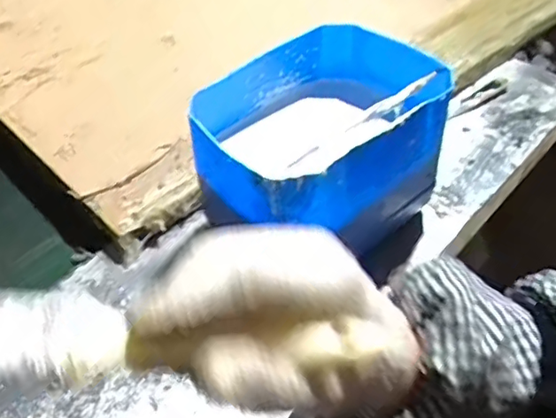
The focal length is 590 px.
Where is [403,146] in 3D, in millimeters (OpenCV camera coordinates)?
(94, -47, 447)

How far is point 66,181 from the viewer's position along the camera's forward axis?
1.757ft

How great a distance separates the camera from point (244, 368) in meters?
0.21

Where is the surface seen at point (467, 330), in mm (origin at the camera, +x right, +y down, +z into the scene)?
(88, 57, 276)

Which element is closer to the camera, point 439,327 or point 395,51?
point 439,327

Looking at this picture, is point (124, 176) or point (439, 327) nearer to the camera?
point (439, 327)

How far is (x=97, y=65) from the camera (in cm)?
65.8

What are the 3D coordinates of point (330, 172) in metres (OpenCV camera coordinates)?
(0.034, -0.024, 0.384)

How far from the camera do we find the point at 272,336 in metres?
0.22

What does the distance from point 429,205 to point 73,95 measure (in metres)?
0.38

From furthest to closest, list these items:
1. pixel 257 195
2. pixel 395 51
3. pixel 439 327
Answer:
pixel 395 51, pixel 257 195, pixel 439 327

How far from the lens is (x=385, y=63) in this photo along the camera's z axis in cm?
50.4

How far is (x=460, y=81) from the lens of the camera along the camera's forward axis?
652 millimetres

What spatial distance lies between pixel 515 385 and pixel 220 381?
15.8 centimetres

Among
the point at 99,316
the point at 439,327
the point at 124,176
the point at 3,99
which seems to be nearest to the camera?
the point at 99,316

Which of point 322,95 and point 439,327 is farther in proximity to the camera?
point 322,95

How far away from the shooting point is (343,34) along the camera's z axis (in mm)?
502

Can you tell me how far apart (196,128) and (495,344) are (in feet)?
0.80

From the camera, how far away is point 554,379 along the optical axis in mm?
305

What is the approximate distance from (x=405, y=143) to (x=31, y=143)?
353 millimetres

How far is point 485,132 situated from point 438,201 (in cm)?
11.9

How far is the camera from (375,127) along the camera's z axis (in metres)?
0.51

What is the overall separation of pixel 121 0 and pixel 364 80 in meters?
0.38
